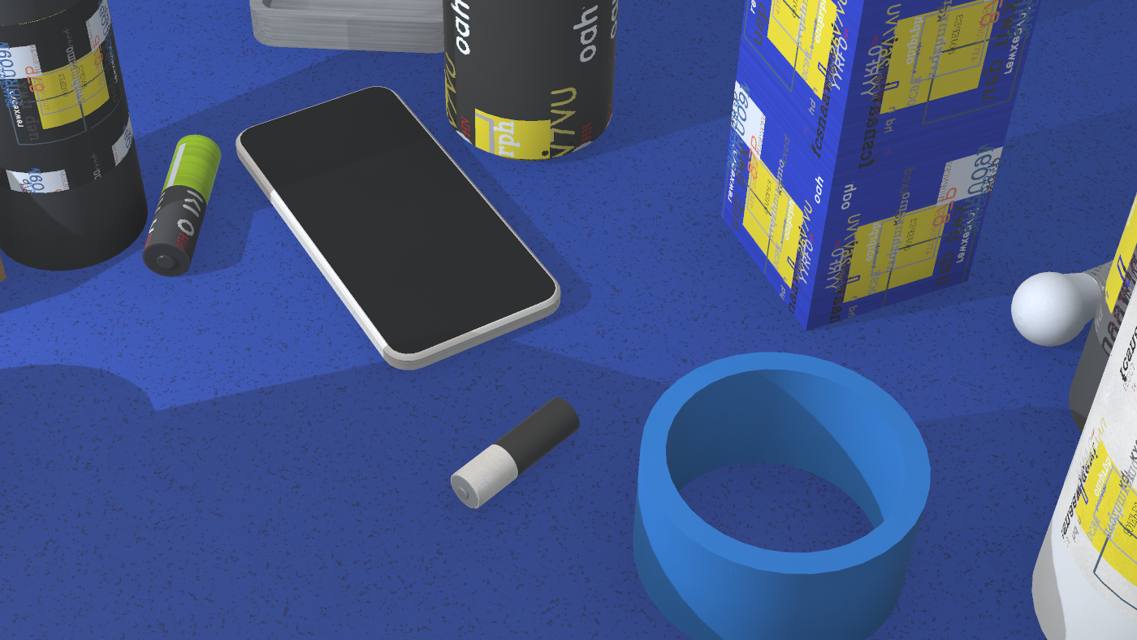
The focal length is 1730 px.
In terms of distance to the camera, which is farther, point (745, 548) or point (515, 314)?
point (515, 314)

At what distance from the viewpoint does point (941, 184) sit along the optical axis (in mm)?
629

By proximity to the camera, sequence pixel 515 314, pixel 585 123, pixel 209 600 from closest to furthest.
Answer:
pixel 209 600 → pixel 515 314 → pixel 585 123

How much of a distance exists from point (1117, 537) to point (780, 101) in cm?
20.2

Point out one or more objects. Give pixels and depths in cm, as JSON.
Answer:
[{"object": "phone", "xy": [397, 227], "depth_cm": 68.0}]

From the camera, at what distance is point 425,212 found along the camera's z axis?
68.7cm

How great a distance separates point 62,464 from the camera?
602 mm

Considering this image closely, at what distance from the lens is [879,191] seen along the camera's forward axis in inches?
24.30

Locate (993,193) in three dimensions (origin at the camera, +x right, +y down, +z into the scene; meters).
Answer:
(0.176, -0.052, 0.716)

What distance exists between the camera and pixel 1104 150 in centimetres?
73.8

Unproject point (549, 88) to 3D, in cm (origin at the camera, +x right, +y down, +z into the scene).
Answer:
(-0.8, -9.2, 69.0)

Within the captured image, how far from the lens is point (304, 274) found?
67.2 cm

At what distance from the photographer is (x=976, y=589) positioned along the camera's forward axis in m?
0.57

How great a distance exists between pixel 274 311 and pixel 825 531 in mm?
223

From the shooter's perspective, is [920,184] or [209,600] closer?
[209,600]

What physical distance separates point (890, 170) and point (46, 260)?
320 millimetres

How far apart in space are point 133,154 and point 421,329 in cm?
13.4

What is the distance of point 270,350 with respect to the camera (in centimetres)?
64.3
